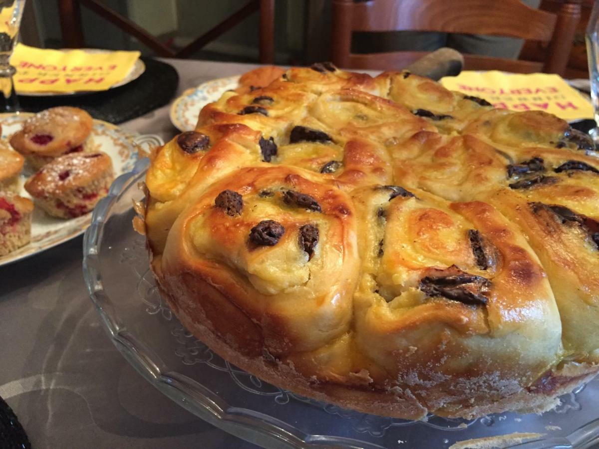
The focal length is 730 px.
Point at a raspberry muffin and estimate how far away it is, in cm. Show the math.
Position in the image: (72, 183)
Endpoints: (34, 198), (112, 167)
Size in pixels = √((112 − 34)² + (198 − 167)²) = 84 px
Physical size ≈ 7.5 cm
Distance from the camera = focal length × physical size / size in pixels = 730 × 7.5 / 84 = 65.2 cm
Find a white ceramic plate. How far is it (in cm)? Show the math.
Position in the image: (128, 78)
Endpoints: (17, 93), (145, 65)
Size in pixels = √((145 − 17)² + (93 − 65)²) = 131 px
Physical size ≈ 15.1 cm
Distance from the camera = focal length × physical size / size in pixels = 730 × 15.1 / 131 = 84.1 cm
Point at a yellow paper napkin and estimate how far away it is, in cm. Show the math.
Position in the image: (523, 93)
Endpoints: (442, 78), (592, 106)
Size in pixels = √((592 − 442)² + (106 − 78)²) = 153 px
Physical size ≈ 17.6 cm
Distance from the camera = focal length × physical size / size in pixels = 730 × 17.6 / 153 = 84.0 cm
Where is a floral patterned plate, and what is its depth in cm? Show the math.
Position in the image: (198, 101)
Endpoints: (171, 122), (238, 75)
Size in pixels = √((238 − 171)² + (122 − 75)²) = 82 px
Physical size ≈ 8.9 cm
Distance from the camera = focal length × physical size / size in pixels = 730 × 8.9 / 82 = 79.2 cm
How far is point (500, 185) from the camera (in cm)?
52.8
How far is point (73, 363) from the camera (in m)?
0.541
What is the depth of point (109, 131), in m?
0.740
